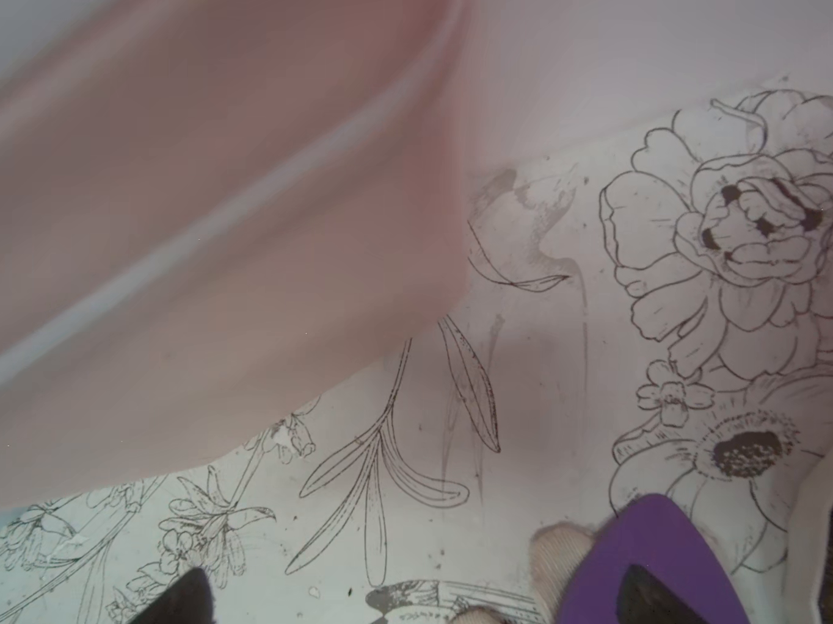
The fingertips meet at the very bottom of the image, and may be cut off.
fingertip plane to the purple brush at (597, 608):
0.03 metres
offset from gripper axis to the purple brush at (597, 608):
right: 0.06 metres; down: 0.05 metres
